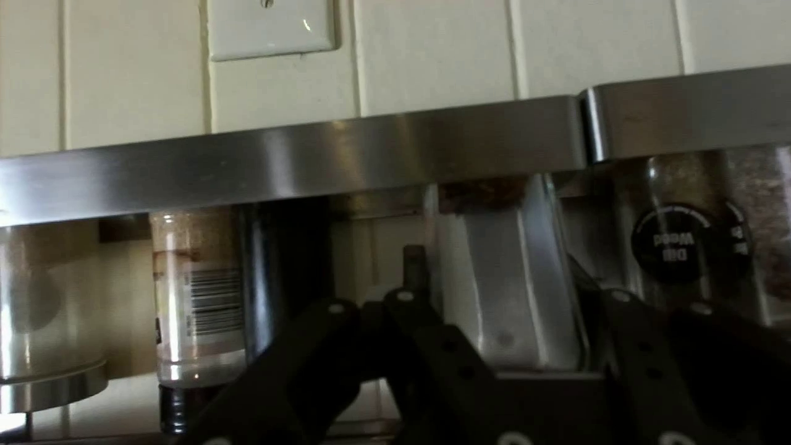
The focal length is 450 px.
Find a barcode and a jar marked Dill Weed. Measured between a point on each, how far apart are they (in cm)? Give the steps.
Barcode: at (215, 298), depth ≈ 19.8 cm
Jar marked Dill Weed: at (201, 360), depth ≈ 19.4 cm
Gap in the image plane ≈ 2.6 cm
Depth gap = 19.8 - 19.4 = 0.4 cm
Straight-line distance = sqrt(gap in the image plane^2 + depth gap^2) = sqrt(2.6^2 + 0.4^2) = 2.6 cm
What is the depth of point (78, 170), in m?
0.161
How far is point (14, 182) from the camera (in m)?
0.163
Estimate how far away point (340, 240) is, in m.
0.242
